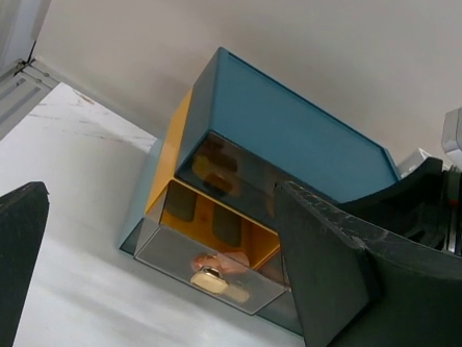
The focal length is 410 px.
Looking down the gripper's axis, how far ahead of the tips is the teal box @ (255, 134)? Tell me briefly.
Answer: 21.5 cm forward.
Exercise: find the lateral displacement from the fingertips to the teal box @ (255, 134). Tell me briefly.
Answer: For the teal box @ (255, 134): 9.8 cm right.
